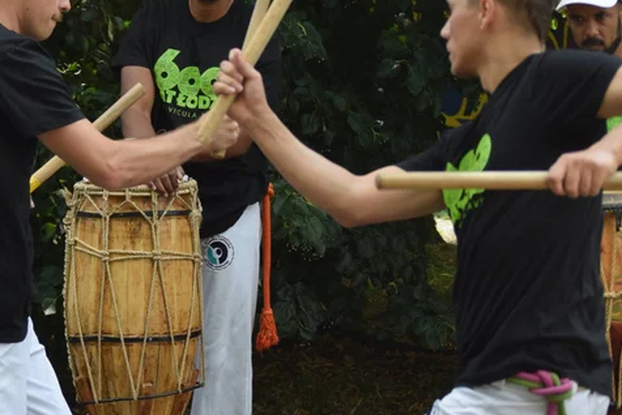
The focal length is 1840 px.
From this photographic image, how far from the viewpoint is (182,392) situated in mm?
6355

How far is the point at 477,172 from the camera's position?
3.75m

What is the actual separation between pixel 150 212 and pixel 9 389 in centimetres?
177

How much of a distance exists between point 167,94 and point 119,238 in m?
0.57

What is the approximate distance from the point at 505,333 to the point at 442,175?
38 centimetres

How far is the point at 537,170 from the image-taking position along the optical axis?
12.6ft

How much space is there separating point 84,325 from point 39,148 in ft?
4.63

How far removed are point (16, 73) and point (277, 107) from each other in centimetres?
280

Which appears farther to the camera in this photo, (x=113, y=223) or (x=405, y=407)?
(x=405, y=407)

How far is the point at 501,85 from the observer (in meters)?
4.02

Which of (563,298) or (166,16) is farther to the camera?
(166,16)

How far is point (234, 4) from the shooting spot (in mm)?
6638

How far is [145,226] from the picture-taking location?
6.21m

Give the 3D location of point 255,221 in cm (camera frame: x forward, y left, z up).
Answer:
(656, 20, -5)

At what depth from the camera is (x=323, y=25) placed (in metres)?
8.62

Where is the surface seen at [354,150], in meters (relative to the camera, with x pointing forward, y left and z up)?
(8.43, -0.20, 0.26)

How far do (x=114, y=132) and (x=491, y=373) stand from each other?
418cm

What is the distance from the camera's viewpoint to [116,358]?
6264 millimetres

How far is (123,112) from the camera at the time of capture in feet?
20.9

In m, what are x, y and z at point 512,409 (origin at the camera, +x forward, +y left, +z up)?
(3.84, -0.42, -0.42)

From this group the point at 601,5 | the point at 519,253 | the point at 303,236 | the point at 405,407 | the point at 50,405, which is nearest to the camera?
the point at 519,253

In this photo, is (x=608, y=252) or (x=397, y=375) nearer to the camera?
(x=608, y=252)

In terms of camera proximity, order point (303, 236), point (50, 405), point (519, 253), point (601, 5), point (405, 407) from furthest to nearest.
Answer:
point (405, 407), point (303, 236), point (601, 5), point (50, 405), point (519, 253)
